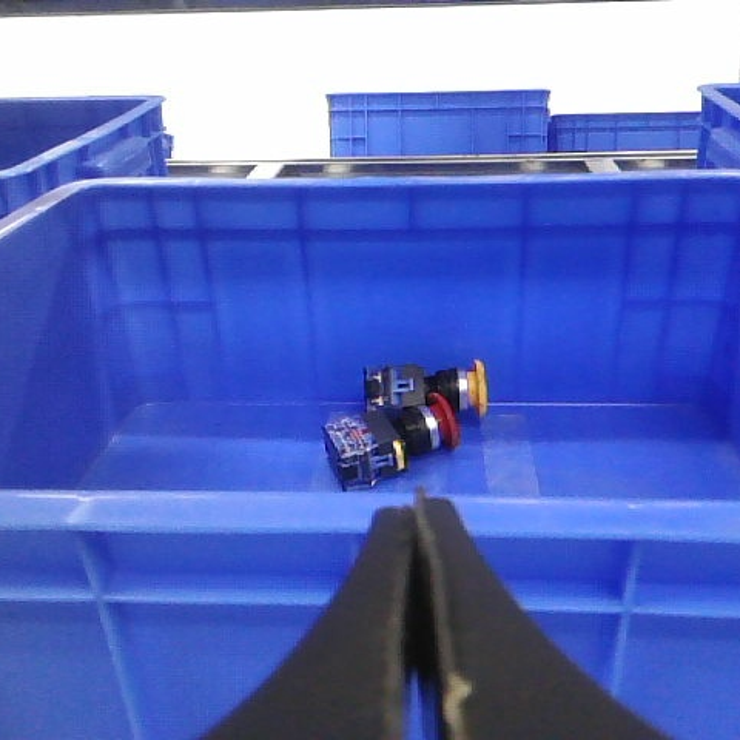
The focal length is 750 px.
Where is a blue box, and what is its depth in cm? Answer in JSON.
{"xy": [492, 122], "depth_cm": 128.5}
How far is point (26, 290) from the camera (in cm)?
39.7
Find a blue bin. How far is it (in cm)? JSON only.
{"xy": [136, 350], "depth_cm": 50.0}
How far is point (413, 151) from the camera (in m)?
1.303
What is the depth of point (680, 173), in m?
0.436
